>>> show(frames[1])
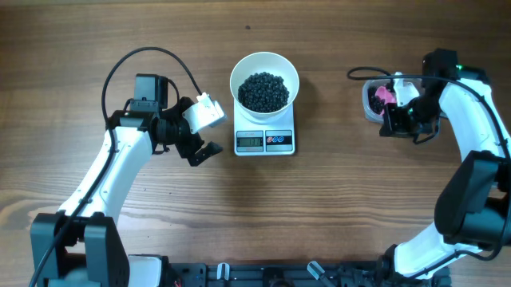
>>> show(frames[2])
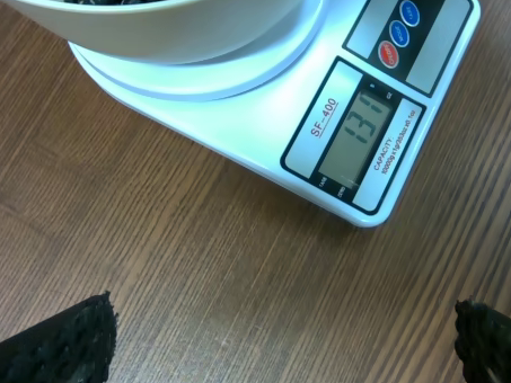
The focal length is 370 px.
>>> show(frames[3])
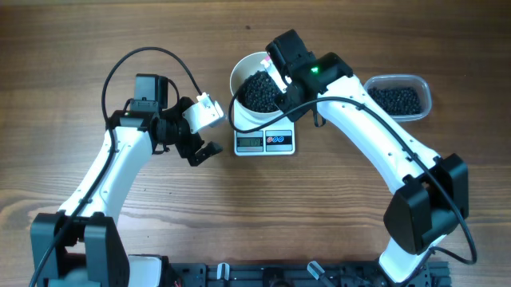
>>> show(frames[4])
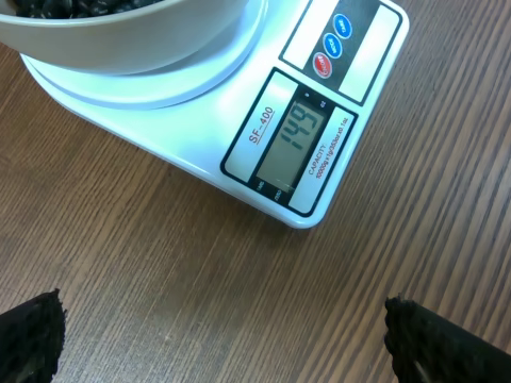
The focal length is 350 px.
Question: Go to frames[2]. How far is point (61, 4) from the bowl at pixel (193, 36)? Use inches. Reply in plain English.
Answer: They're about 1.5 inches apart.

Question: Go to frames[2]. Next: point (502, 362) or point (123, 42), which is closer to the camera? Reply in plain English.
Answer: Point (502, 362) sits closer.

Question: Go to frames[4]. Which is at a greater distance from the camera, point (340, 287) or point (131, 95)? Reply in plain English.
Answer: Point (340, 287).

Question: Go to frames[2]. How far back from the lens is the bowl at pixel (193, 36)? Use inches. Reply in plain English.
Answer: It's 5.0 inches away.

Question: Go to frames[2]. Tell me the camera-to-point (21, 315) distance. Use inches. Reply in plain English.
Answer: It's about 7.8 inches away.

